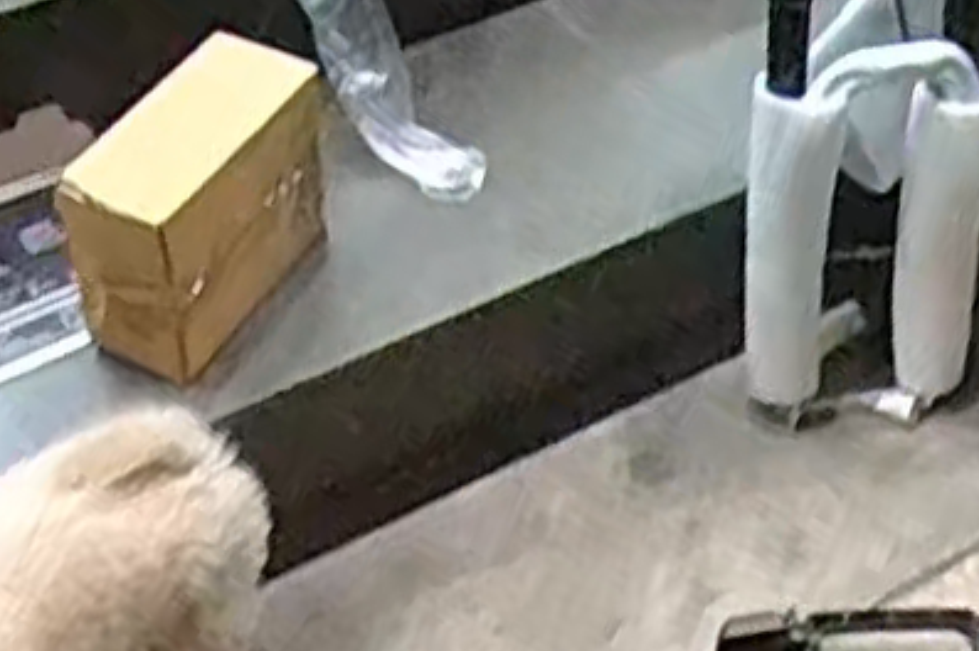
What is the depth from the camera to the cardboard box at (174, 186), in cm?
100.3
